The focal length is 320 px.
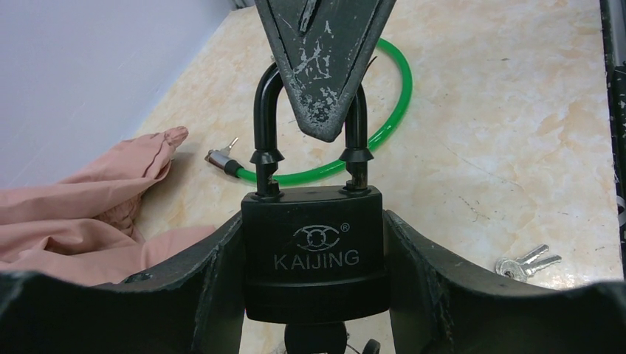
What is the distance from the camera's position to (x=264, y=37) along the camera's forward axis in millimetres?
635

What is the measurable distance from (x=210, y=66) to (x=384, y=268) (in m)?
0.64

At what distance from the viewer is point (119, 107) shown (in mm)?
616

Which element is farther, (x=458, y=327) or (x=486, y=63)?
(x=486, y=63)

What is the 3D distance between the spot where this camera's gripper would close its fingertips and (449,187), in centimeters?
19.1

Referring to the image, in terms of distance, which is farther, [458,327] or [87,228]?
[87,228]

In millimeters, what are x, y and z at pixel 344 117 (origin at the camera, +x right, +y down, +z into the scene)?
(9, -20, 108)

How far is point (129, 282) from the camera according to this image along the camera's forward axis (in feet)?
0.22

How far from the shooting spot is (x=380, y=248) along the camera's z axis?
0.12 m

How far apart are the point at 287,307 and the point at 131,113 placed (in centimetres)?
66.0

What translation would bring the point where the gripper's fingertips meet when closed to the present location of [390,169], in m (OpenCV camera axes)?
(0.075, -0.027, 0.185)

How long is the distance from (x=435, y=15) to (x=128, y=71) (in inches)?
22.44

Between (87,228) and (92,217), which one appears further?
(92,217)

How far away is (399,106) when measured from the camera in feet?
1.20

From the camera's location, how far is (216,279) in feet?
0.28

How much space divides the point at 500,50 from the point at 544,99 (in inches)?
3.65

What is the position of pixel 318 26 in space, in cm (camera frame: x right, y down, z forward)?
(0.0, -4.9, 10.3)

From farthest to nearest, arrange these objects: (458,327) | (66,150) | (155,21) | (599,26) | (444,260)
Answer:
1. (155,21)
2. (66,150)
3. (599,26)
4. (444,260)
5. (458,327)

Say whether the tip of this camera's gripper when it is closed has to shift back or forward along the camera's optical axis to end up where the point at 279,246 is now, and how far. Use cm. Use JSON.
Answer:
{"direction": "back", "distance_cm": 3.5}

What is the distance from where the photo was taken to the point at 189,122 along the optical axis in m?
0.56

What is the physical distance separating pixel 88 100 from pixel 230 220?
60.2 centimetres

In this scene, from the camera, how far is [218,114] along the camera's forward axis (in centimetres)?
53.5

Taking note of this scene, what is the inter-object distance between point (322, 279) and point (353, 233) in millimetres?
20

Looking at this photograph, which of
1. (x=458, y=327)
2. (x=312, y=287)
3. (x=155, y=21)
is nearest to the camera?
(x=458, y=327)

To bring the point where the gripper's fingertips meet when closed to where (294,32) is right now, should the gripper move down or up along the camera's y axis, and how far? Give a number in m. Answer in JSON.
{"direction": "up", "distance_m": 0.066}

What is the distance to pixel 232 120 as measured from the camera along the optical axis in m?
0.51

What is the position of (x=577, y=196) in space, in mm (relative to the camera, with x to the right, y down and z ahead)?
(205, 15, 249)
